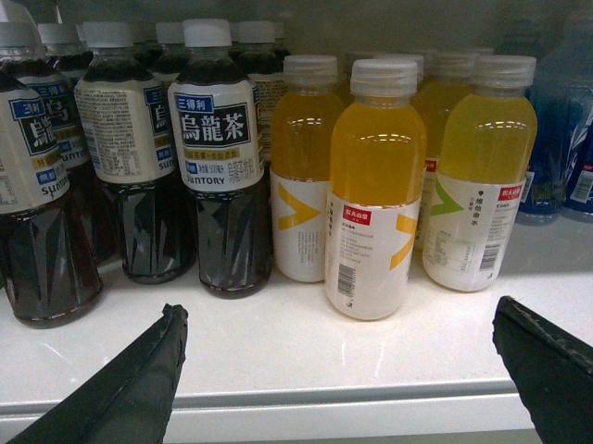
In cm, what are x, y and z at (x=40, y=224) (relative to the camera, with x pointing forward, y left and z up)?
(24.7, 17.8, 0.6)

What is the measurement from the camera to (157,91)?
0.873 feet

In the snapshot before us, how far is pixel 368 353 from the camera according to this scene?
259 mm

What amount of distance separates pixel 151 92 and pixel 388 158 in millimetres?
173

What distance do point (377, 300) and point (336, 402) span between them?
0.256ft

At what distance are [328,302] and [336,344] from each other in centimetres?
4.5

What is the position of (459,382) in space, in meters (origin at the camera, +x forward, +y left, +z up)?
(0.238, -0.099, -0.097)

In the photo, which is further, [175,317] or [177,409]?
[177,409]

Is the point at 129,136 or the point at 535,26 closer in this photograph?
the point at 129,136

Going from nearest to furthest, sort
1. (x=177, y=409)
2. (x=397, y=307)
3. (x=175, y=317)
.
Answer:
(x=175, y=317)
(x=177, y=409)
(x=397, y=307)

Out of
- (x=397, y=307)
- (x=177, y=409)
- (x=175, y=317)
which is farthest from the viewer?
(x=397, y=307)

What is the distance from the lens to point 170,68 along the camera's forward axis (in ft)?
0.922

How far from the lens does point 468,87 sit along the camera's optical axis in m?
0.288

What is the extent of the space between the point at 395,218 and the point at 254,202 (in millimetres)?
105

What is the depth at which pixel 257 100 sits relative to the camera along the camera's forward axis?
259 mm

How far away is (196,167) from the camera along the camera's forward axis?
0.254 meters

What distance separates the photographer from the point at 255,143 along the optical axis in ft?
0.865

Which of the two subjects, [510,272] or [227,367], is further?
[510,272]

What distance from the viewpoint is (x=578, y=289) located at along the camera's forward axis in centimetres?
32.2

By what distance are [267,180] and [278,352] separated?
13.3 centimetres

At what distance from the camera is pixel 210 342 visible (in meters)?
0.267

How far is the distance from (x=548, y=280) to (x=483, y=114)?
6.98 inches

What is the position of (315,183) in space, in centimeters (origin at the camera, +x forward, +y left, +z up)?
(27.8, -0.8, 3.7)
